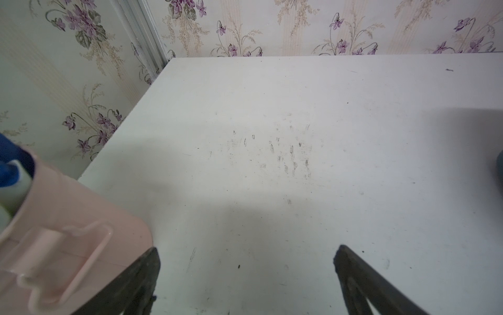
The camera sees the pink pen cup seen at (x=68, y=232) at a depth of 9 cm.
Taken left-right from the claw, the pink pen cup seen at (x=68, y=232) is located 10 cm left.
